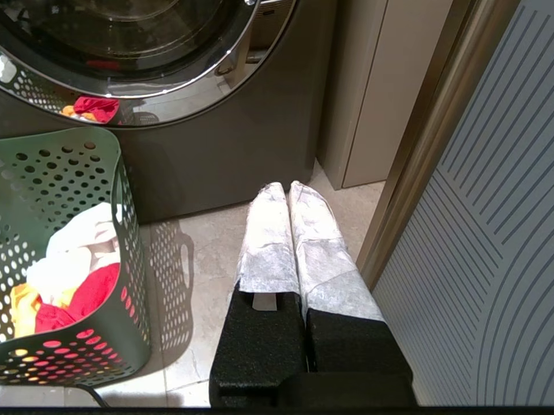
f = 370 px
What is the distance between pixel (164,358) and the clothes at pixel (70,271), measured point to point? I need it in centimeters. Return JSON. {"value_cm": 23.4}
Which is the closer of the two, pixel (92,93) or pixel (155,331)? Return JSON. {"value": "pixel (92,93)"}
distance from camera to the clothes at pixel (70,271)? I need it in centimeters. Return JSON. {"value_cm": 65.3}
pixel (157,254) vs pixel (111,112), which is further away
Return JSON. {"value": "pixel (157,254)"}
How far into the scene is pixel (404,43), counting from the camera? I need it in centimeters. Return JSON. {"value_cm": 65.1}
